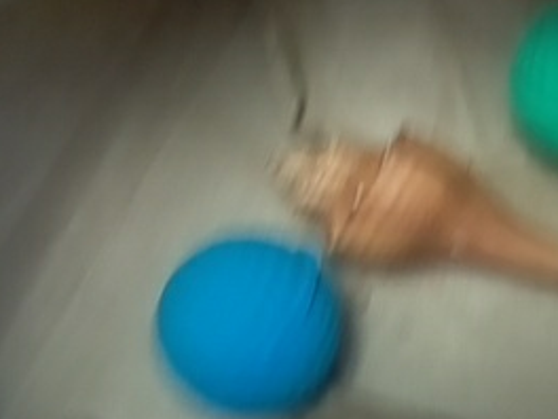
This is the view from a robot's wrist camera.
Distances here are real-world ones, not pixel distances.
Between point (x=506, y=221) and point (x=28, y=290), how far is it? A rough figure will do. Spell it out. Twelve centimetres
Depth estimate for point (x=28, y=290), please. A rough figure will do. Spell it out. Nineteen centimetres
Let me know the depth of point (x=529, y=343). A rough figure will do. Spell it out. Seventeen centimetres
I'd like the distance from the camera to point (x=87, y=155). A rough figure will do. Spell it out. Nineteen centimetres
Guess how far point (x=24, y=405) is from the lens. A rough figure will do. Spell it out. Eighteen centimetres
